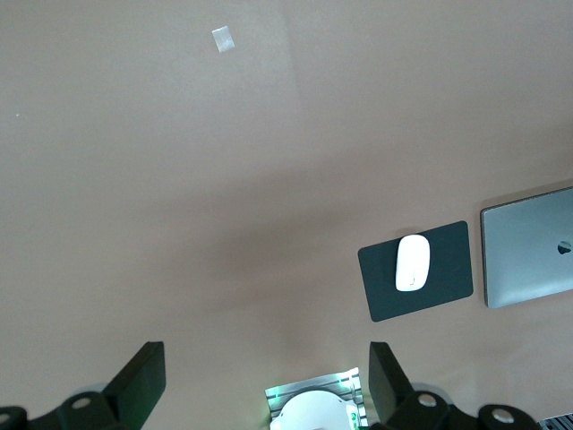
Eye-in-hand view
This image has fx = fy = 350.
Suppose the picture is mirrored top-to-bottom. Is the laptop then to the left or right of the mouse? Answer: Right
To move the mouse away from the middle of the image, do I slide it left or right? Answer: Right
